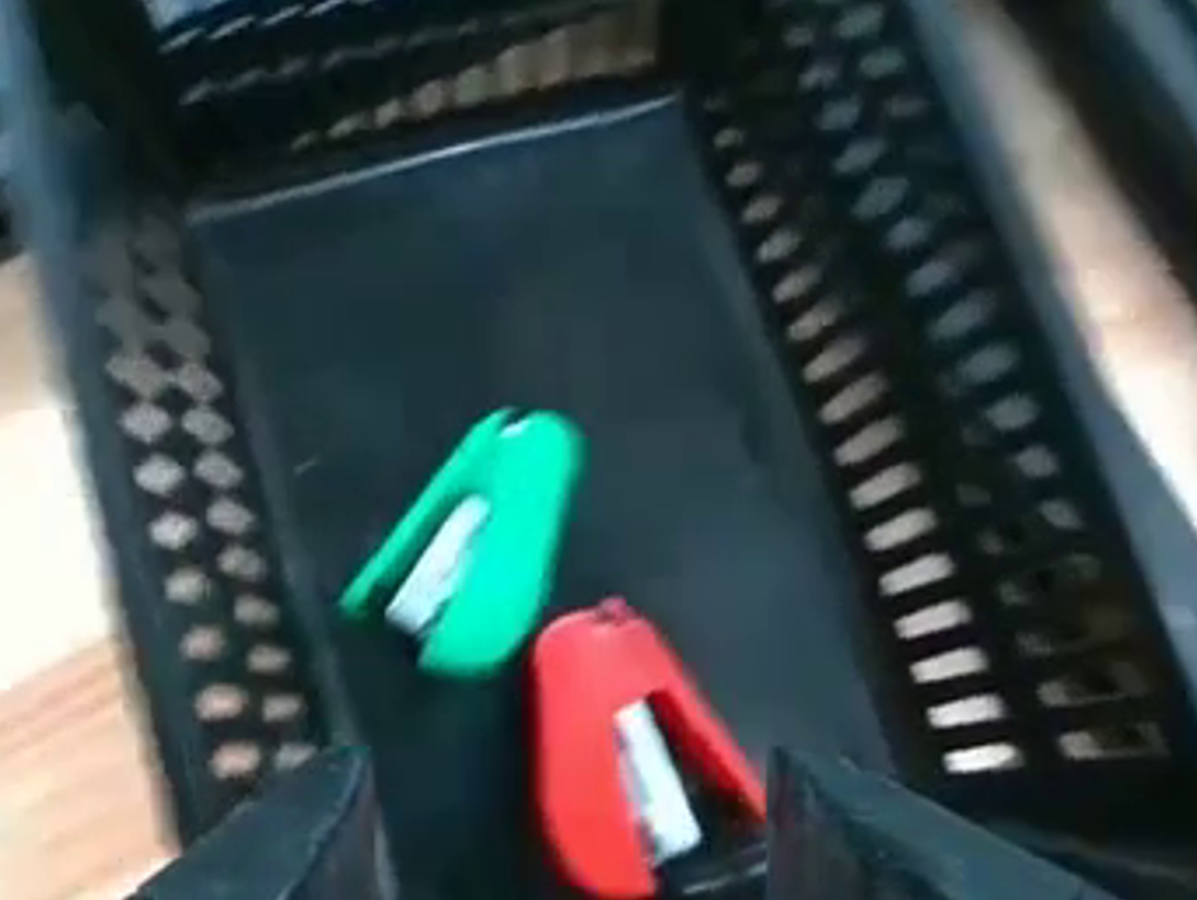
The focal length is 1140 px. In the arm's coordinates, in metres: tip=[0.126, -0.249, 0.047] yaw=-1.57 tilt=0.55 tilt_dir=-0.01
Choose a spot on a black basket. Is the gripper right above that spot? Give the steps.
Black basket: pixel (439, 190)
Spot straight below the gripper: (547, 797)
Gap right in the picture ≈ -0.016 m
Gap up in the picture ≈ 0.097 m
Picture right, in the arm's axes = (cos(yaw), sin(yaw)) = (cos(-1.57), sin(-1.57)) = (0.001, -1.000)
Picture up, in the arm's axes = (-sin(yaw), cos(yaw)) = (1.000, 0.001)
Move = gap right × picture right + gap up × picture up = -0.016 × (0.001, -1.000) + 0.097 × (1.000, 0.001) = (0.097, 0.016) m
Target = tip + move = (0.126, -0.249) + (0.097, 0.016) = (0.223, -0.233) m
Length of the move = √(0.097² + 0.016²) = 0.098 m
Lined up (within 0.02 m)? 0.098 ≥ 0.02, so no
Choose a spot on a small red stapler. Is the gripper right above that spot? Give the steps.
Small red stapler: pixel (617, 695)
Spot straight below the gripper: (547, 797)
Gap right in the picture ≈ 0.010 m
Gap up in the picture ≈ 0.014 m
Picture right, in the arm's axes = (cos(yaw), sin(yaw)) = (cos(-1.57), sin(-1.57)) = (0.001, -1.000)
Picture up, in the arm's axes = (-sin(yaw), cos(yaw)) = (1.000, 0.001)
Move = gap right × picture right + gap up × picture up = 0.010 × (0.001, -1.000) + 0.014 × (1.000, 0.001) = (0.014, -0.010) m
Target = tip + move = (0.126, -0.249) + (0.014, -0.010) = (0.140, -0.259) m
Length of the move = √(0.014² + (-0.010)²) = 0.017 m
Lined up (within 0.02 m)? 0.017 < 0.02, so yes
